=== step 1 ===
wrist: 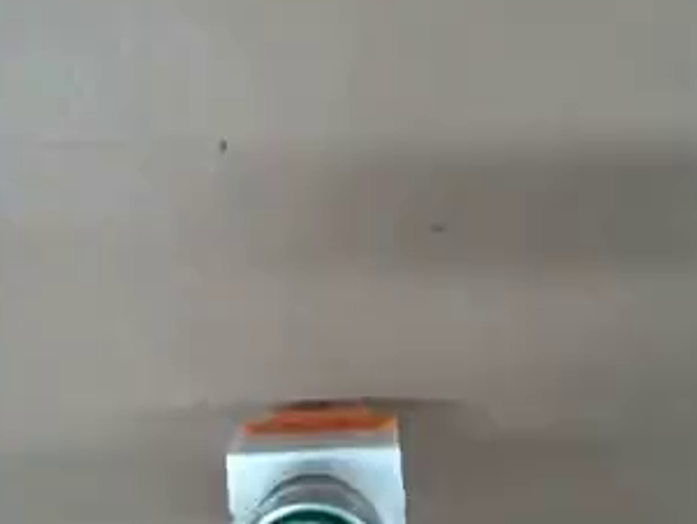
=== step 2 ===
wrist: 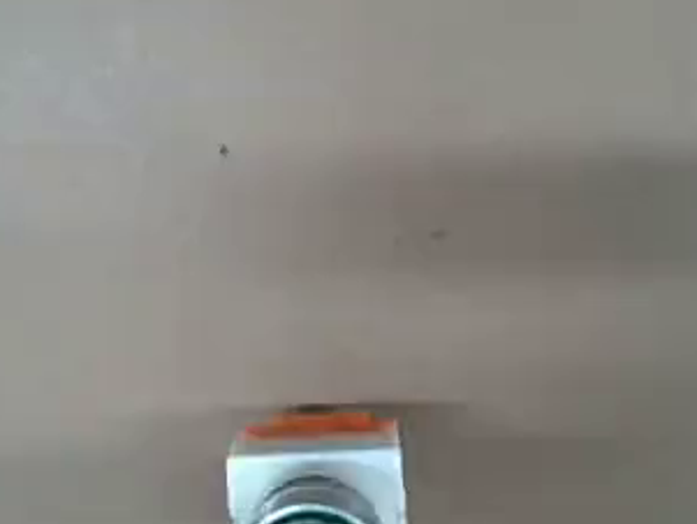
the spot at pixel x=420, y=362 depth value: 228 millimeters
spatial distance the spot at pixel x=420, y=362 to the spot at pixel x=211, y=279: 57 millimeters
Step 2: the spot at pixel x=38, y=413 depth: 230 millimeters
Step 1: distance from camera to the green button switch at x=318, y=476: 186 millimeters
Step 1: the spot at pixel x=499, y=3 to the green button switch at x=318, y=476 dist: 119 millimeters
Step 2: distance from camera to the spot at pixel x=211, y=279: 226 millimeters
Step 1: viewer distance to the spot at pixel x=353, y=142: 222 millimeters
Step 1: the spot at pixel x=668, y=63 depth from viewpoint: 219 millimeters
